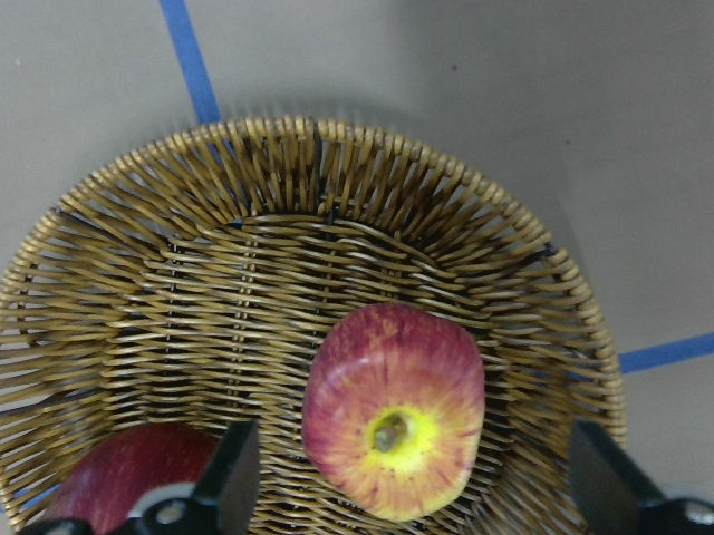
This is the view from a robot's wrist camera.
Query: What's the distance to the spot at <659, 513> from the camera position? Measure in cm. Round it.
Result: 11 cm
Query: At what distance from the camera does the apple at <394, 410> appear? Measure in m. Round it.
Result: 0.16 m
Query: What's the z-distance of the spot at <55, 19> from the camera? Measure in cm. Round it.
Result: 21 cm
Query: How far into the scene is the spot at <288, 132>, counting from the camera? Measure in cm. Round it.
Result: 17 cm
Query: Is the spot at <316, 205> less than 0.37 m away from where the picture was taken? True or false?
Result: true
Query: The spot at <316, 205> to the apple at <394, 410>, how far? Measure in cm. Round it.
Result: 9 cm
